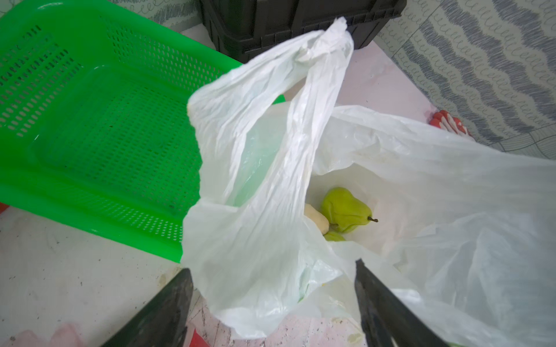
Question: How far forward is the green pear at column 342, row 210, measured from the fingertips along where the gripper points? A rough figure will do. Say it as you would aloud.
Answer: twenty-one centimetres

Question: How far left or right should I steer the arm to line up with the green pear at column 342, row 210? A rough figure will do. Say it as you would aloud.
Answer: right by twelve centimetres

